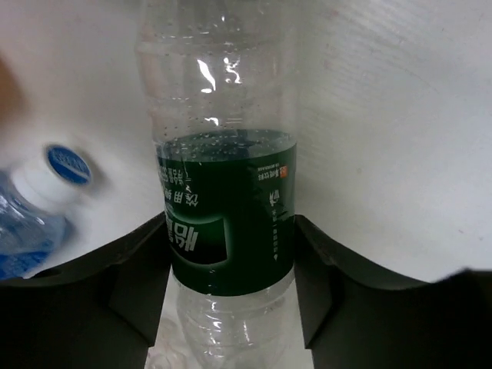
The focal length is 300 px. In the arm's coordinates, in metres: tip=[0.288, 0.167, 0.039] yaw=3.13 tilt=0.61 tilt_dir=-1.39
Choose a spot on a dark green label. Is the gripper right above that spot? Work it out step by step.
Dark green label: at (223, 223)
Going straight down, the gripper lands at: (233, 222)
Offset right in the picture ~ 0.003 m
Offset up in the picture ~ 0.015 m
Picture right, in the arm's axes = (cos(yaw), sin(yaw)) = (cos(3.13), sin(3.13)) = (-1.000, 0.012)
Picture up, in the arm's axes = (-sin(yaw), cos(yaw)) = (-0.012, -1.000)
Move = offset right * picture right + offset up * picture up = 0.003 * (-1.000, 0.012) + 0.015 * (-0.012, -1.000) = (-0.003, -0.015) m
New position = tip + move = (0.288, 0.167) + (-0.003, -0.015) = (0.285, 0.152) m
Length of the move = sqrt((-0.003)**2 + (-0.015)**2) = 0.015 m
Lined up (within 0.02 m)? 0.015 < 0.02, so yes
